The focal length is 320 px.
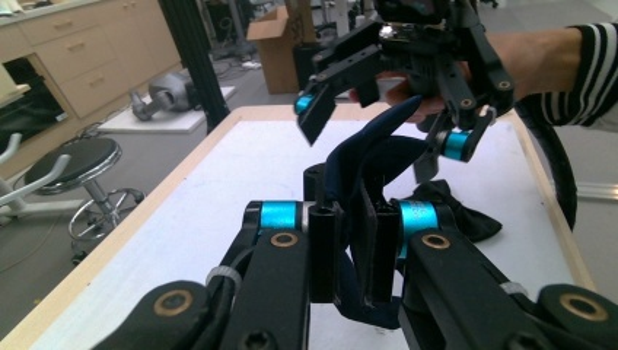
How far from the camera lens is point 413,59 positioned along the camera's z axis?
0.21m

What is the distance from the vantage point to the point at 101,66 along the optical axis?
2.57 m

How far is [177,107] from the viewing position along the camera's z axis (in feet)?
7.63

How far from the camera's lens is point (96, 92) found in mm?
2551

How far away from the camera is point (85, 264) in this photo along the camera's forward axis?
412mm

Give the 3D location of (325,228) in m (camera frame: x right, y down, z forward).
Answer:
(0.005, 0.015, 0.087)

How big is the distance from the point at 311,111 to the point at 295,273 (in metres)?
0.18

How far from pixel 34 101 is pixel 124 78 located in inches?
29.01

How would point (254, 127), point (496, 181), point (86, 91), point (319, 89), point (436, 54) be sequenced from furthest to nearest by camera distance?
1. point (86, 91)
2. point (254, 127)
3. point (496, 181)
4. point (319, 89)
5. point (436, 54)

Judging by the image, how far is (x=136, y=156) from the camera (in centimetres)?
201.4

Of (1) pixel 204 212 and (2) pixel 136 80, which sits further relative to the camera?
(2) pixel 136 80

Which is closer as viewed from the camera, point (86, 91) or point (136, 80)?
point (86, 91)

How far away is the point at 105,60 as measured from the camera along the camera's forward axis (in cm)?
260.0

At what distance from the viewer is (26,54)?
2105 mm

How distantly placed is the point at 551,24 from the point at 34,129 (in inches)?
160.33

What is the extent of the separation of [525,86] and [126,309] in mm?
437

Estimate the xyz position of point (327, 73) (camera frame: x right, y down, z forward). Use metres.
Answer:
(0.013, -0.073, 0.229)

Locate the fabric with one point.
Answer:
(372, 156)
